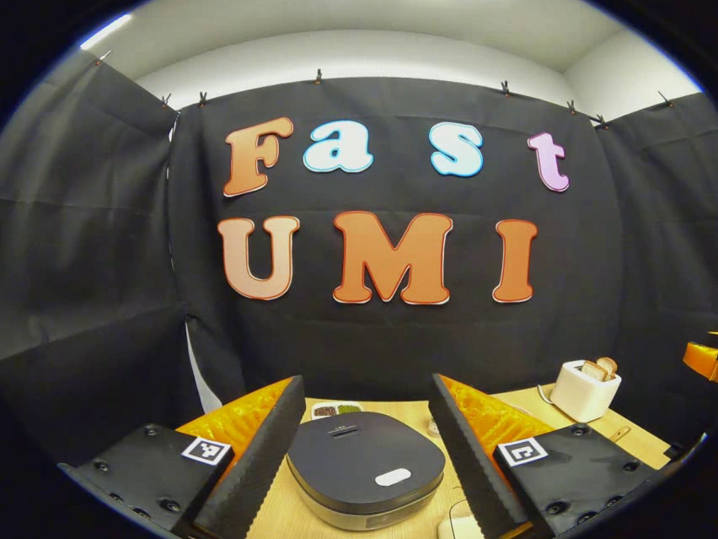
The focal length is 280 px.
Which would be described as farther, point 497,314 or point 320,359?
point 320,359

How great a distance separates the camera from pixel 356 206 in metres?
0.834

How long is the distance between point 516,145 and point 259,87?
1073 mm

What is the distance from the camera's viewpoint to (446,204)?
813 millimetres

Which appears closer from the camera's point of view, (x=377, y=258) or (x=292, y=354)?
(x=377, y=258)

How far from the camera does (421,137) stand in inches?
31.88

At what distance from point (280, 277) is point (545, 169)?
1.075 m

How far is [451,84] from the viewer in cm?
78.4

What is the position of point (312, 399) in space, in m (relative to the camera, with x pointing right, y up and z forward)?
(-0.165, -0.512, 0.829)

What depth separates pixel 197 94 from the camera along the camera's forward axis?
0.855m

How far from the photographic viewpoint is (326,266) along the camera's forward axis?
2.808 feet

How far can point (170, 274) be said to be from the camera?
0.897m

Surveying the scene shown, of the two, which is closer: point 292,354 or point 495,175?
point 495,175

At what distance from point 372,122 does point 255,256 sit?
0.675 metres

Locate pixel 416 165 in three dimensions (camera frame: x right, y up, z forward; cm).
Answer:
(18.9, 38.9, 81.6)

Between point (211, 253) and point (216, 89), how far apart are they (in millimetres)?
902

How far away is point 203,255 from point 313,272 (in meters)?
0.480

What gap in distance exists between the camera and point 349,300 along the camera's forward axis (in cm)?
85.6

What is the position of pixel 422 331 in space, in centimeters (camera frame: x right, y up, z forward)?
(20.8, -23.2, 84.2)

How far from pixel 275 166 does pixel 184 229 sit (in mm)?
465

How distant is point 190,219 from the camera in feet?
2.979
